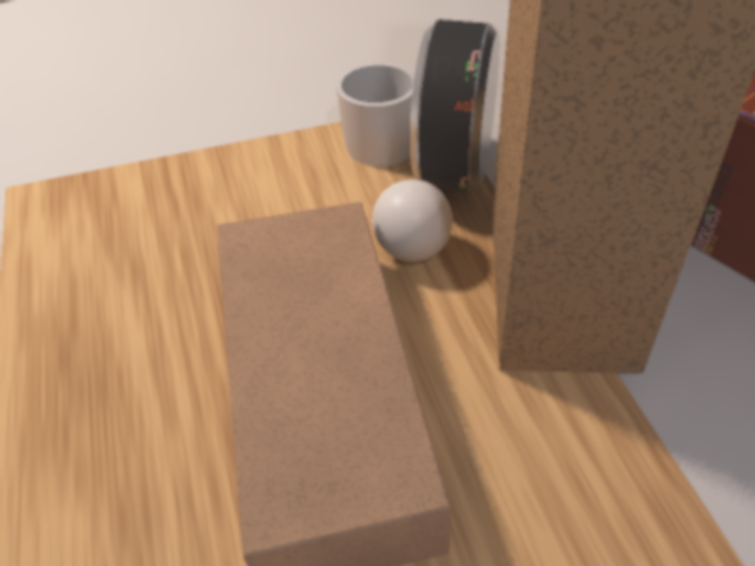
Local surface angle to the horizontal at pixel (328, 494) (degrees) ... 0
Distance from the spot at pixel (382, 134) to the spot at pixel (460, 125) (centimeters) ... 7
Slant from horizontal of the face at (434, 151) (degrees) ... 88
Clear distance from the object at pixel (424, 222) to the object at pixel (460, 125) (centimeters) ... 1
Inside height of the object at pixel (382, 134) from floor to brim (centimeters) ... 3
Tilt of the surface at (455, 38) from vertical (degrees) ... 82
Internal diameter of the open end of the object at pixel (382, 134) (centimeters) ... 4
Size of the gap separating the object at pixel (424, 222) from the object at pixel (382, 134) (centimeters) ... 5
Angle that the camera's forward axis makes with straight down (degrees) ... 45
